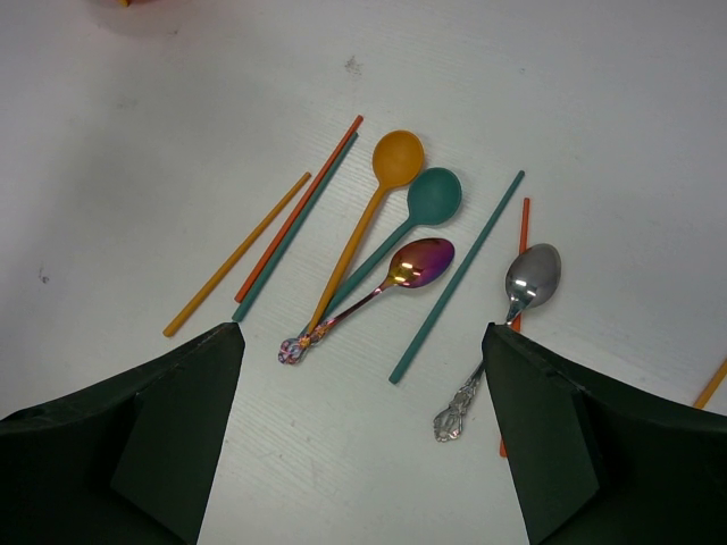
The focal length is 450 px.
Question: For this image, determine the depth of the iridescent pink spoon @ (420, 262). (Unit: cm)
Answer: 33.4 centimeters

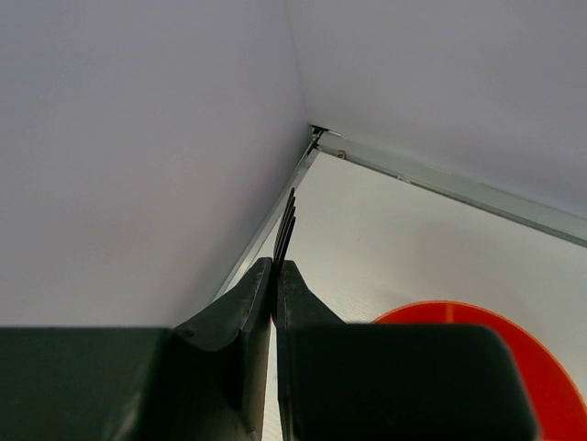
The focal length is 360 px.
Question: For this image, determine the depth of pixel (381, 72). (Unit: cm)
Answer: 31.8 centimeters

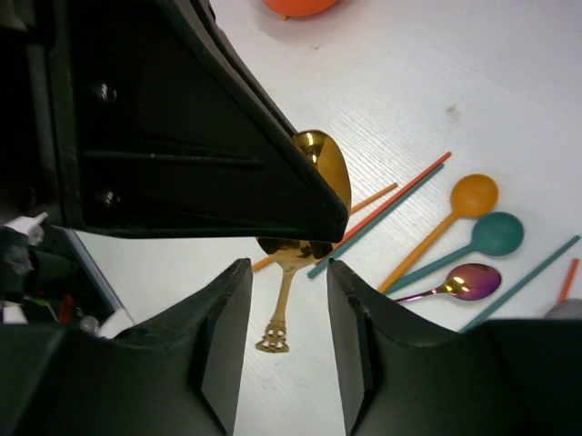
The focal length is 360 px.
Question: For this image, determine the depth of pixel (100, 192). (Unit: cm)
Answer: 9.8 centimeters

